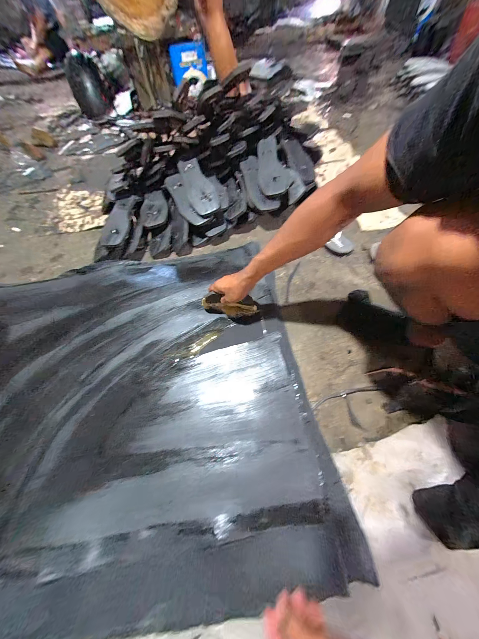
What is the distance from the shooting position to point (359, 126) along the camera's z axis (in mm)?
1103

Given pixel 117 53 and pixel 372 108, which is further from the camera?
pixel 117 53

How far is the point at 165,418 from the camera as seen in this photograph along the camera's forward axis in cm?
45.9

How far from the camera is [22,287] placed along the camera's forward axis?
2.226 ft

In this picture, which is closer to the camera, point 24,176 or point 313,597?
point 313,597

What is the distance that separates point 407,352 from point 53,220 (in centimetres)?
134.1

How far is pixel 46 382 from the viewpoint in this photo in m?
0.517

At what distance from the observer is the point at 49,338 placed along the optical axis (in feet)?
1.919

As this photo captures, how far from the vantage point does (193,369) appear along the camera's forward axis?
510 millimetres

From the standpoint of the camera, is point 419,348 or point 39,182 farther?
point 39,182

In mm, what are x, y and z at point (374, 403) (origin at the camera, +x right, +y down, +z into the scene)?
(304, 189, 455)

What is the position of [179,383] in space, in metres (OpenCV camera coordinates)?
(-0.147, 0.156, 0.496)

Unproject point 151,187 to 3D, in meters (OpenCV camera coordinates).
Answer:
(-0.357, -0.537, 0.826)

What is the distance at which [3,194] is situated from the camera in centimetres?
100.4

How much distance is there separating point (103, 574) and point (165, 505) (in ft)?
0.391

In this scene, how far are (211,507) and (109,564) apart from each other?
0.588 feet

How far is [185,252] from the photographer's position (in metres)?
0.723

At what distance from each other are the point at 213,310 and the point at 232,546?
479mm

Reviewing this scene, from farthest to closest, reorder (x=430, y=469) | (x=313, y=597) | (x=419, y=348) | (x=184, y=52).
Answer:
1. (x=184, y=52)
2. (x=419, y=348)
3. (x=430, y=469)
4. (x=313, y=597)

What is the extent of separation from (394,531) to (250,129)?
3.575ft

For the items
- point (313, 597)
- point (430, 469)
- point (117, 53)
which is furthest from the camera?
point (117, 53)

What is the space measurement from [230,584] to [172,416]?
279 millimetres

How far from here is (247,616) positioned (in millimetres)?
310
